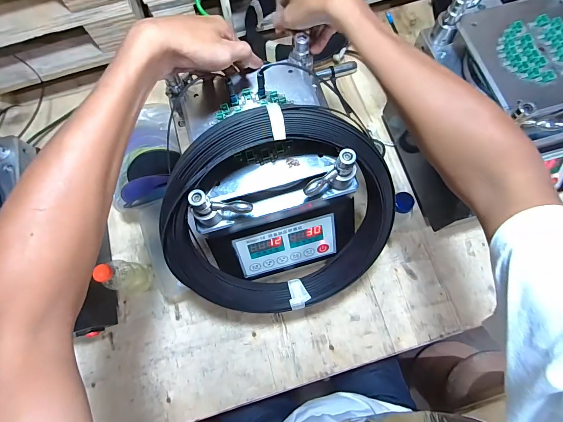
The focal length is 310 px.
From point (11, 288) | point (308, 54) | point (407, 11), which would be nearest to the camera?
point (11, 288)

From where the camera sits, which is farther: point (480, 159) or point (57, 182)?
point (480, 159)

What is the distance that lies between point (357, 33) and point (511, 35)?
0.247 m

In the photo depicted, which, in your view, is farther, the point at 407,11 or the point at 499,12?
the point at 407,11

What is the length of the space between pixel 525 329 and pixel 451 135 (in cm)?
17.2

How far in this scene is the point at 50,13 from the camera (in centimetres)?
72.4

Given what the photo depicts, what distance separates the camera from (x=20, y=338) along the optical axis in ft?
0.641

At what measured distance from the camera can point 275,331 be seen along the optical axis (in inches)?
22.80

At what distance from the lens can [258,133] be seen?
1.078 ft

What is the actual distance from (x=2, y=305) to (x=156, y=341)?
0.434m

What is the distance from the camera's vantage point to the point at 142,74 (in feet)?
0.878

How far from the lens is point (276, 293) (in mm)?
484

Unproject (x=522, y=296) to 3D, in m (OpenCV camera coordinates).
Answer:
(0.181, 0.065, 0.233)

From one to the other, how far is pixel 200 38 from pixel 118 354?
0.561 m

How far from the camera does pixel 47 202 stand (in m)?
0.216

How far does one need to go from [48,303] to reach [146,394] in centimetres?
44.1

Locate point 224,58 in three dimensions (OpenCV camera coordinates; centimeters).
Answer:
(-5.9, -15.6, 31.5)

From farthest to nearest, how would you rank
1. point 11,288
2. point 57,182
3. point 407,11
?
point 407,11
point 57,182
point 11,288

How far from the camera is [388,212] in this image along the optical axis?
413 millimetres

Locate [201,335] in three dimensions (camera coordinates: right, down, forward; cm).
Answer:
(-15.0, 23.4, 58.1)

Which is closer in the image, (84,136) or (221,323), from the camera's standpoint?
(84,136)

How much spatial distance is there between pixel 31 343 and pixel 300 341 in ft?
1.481

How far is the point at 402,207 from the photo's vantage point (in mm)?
467
